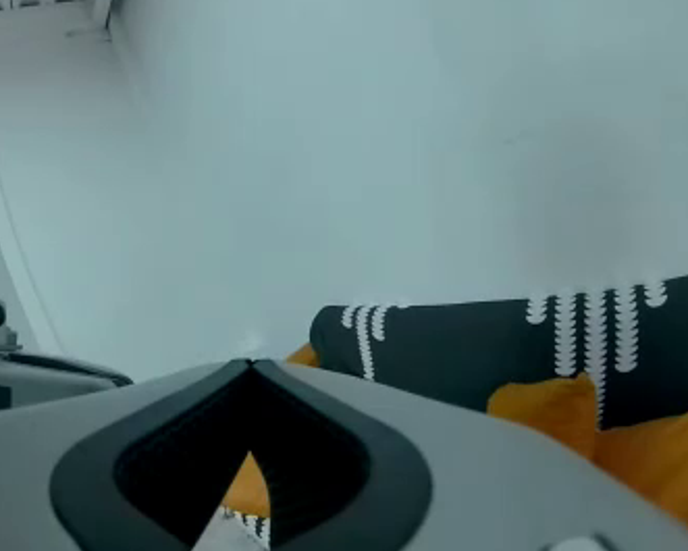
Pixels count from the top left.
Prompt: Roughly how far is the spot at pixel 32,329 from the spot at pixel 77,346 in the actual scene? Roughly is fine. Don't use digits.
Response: twenty-six centimetres

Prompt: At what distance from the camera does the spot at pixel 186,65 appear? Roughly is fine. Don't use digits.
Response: one hundred fifteen centimetres

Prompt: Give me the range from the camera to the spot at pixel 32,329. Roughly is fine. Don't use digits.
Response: one hundred ten centimetres

